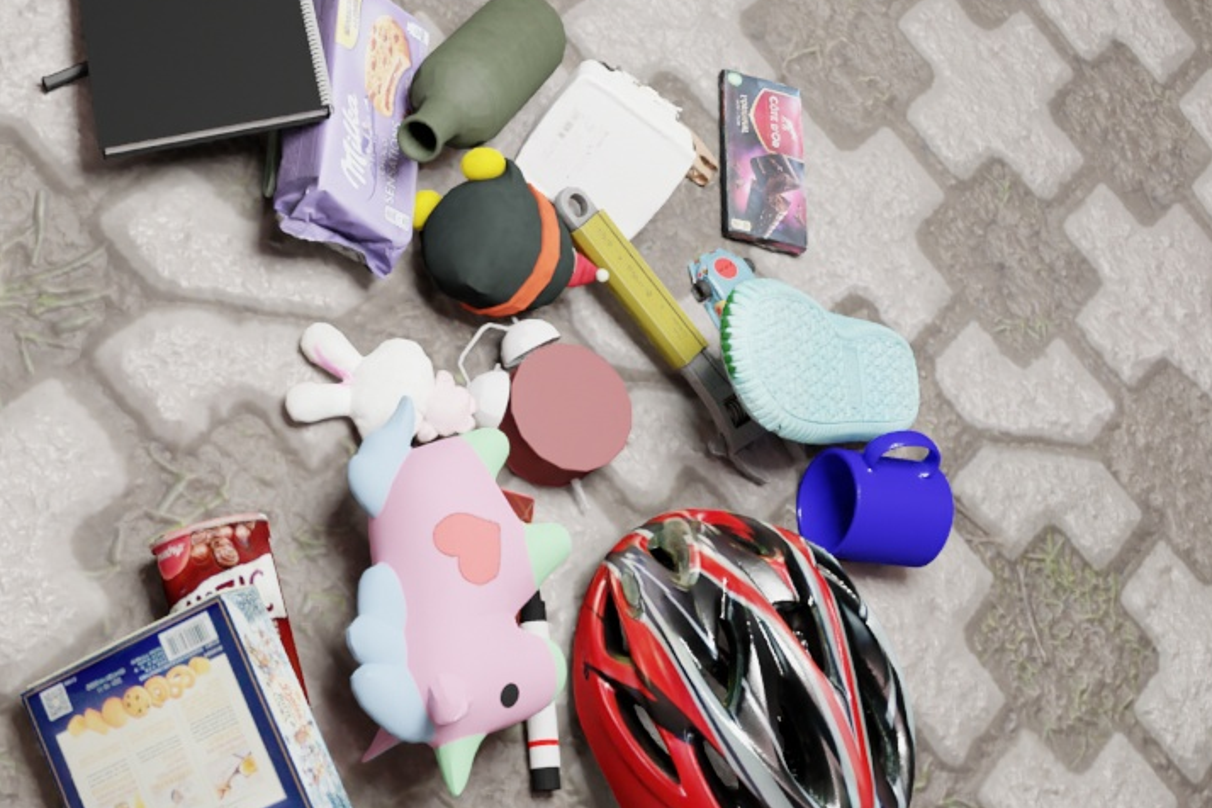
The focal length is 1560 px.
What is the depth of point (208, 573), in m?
0.89
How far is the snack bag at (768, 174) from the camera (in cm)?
125.4
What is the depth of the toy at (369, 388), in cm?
103.3
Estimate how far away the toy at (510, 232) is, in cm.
108.3
